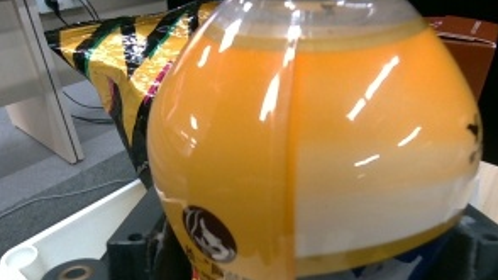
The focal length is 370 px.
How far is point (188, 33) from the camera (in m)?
0.239
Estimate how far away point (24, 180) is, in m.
1.459
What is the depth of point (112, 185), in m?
1.440
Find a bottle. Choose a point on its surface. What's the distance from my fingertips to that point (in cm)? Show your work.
Where the fingertips would meet: at (295, 199), depth ≈ 11.4 cm
Bottle: at (315, 128), depth ≈ 5.3 cm
Forward = object depth − fingertip depth = 5.3 − 11.4 = -6.1 cm
Right of the fingertips ≈ -0.2 cm
Down from the fingertips ≈ -1.4 cm
Straight-line distance = √(forward² + right² + down²) = √((-6.1)² + (-0.2)² + (-1.4)²) = 6.3 cm
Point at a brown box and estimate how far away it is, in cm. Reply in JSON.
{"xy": [470, 34], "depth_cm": 20.0}
